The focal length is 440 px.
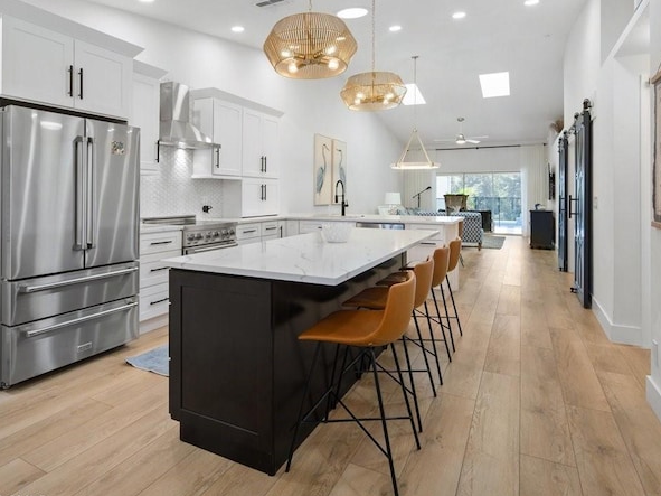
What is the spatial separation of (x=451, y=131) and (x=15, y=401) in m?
12.3

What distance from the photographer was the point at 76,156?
296cm

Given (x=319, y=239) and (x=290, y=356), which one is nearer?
(x=290, y=356)

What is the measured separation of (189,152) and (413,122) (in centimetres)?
833

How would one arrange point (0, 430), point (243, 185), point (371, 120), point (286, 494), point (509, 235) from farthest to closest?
point (509, 235) → point (371, 120) → point (243, 185) → point (0, 430) → point (286, 494)

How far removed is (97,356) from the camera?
10.8 ft

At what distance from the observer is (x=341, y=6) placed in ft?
16.3

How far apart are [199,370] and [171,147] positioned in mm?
3418

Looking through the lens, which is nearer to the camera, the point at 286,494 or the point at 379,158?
the point at 286,494

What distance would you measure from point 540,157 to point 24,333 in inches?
539

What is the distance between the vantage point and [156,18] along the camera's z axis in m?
4.64

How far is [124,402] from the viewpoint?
2.57 metres

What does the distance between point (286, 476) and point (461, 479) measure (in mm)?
734

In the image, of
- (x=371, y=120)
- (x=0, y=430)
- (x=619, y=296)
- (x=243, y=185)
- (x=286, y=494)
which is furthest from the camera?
(x=371, y=120)

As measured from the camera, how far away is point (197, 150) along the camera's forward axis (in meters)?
5.11

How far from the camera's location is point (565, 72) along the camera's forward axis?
287 inches

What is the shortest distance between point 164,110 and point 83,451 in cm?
351

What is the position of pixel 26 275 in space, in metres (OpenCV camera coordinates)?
(-1.89, 0.17, 2.71)

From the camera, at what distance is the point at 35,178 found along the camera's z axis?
2.73 m

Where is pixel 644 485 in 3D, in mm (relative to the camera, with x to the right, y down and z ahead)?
(1289, 973, 1854)

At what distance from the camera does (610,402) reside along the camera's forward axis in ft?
8.57

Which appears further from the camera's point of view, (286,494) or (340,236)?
(340,236)

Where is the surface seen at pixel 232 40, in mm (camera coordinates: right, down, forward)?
(-1278, -2683, 5736)
